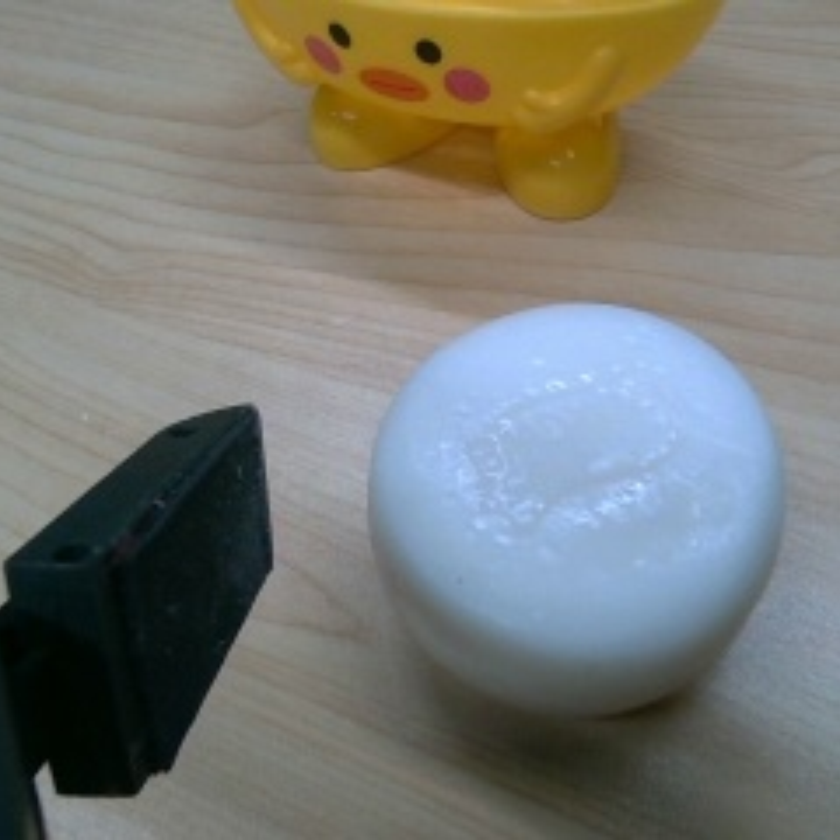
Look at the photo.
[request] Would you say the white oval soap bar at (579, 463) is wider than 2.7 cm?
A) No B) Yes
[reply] B
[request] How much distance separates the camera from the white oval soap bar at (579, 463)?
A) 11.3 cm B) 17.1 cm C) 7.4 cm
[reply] A
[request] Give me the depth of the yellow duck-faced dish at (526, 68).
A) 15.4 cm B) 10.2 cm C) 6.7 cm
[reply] A
